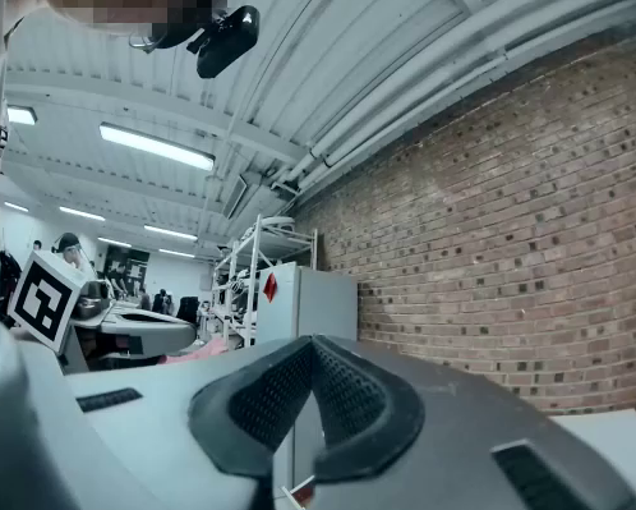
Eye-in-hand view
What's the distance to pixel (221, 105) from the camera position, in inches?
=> Approximately 54.6in
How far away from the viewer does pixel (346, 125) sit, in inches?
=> Approximately 48.0in
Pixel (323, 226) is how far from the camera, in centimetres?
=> Approximately 198.1cm
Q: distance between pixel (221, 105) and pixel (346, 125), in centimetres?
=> Approximately 121.1cm
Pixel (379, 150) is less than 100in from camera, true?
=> Yes
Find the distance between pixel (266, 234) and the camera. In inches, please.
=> Approximately 65.1in
